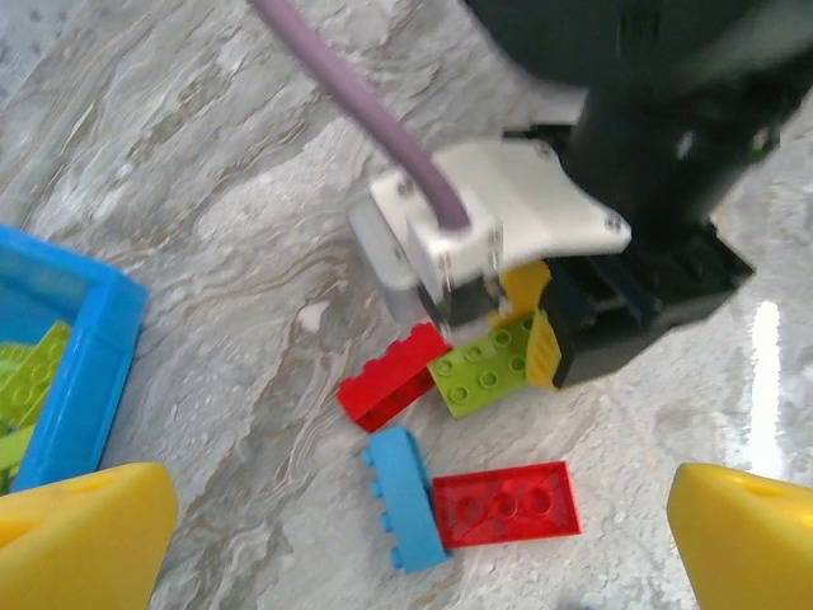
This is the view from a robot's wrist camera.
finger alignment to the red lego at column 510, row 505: right by 0.043 m, then down by 0.110 m
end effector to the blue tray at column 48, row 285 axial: 0.202 m
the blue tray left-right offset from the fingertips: left by 0.223 m
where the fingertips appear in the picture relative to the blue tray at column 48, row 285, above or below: below
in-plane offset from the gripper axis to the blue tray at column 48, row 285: left by 0.223 m, then down by 0.045 m
